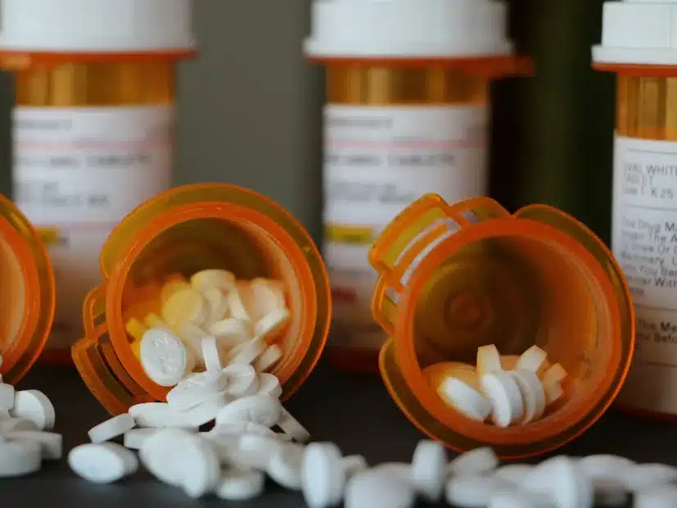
The range from the camera to the white round pill located at (377,500) is 10.4 inches.
In the comparison between the spot at (458,133) and the spot at (512,100), the closer to the camera is the spot at (458,133).
The segment joining the spot at (343,147) and the white round pill located at (377,500) has a length of 3.9 inches.
